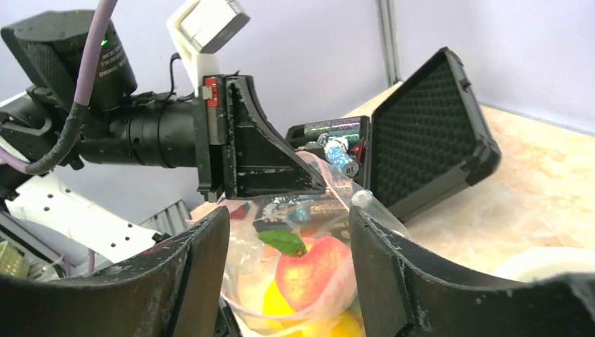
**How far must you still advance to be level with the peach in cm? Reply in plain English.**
Only counting the approach direction, the peach is forward of the fingertip plane by 2.3cm.

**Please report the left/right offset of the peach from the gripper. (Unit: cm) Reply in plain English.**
To line the gripper up with the peach, it needs to move 1.8cm to the right.

